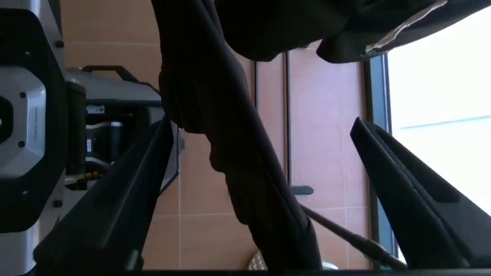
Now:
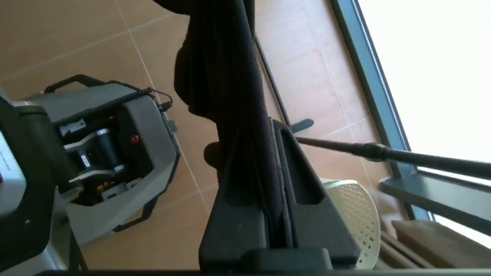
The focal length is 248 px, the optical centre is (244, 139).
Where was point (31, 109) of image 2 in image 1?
[77, 88]
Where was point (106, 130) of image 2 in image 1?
[120, 124]
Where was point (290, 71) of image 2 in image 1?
[308, 136]
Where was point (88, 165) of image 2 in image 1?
[89, 151]
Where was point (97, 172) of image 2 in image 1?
[94, 160]
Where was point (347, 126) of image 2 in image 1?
[344, 208]
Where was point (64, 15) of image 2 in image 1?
[131, 13]
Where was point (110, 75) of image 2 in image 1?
[146, 76]
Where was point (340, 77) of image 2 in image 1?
[352, 159]
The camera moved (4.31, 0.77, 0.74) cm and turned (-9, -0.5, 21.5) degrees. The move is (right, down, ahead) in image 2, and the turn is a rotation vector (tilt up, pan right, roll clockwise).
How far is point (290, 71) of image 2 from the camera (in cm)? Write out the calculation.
Match in image 1: (308, 136)
Lens distortion: small
Without the rotation = (308, 136) rotated by (9, 0.5, -21.5) degrees = (299, 73)
Shift in x = 299 - 290 = 9 px, too small to triangulate
Depth by eye ≈ 114.7 cm
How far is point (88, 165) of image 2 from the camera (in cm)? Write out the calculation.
Match in image 1: (89, 151)
Lens distortion: small
Without the rotation = (89, 151) rotated by (9, 0.5, -21.5) degrees = (102, 168)
Shift in x = 102 - 88 = 14 px
Pixels from centre = 102 - 244 = -142 px
Depth = (focal length × move right - pixels from centre × move ahead) / shift = (248 × 4.31 - (-142) × 0.74) / 14 = (1068.88 - (-105.08)) / 14 = 1173.96 / 14 = 83.9 cm
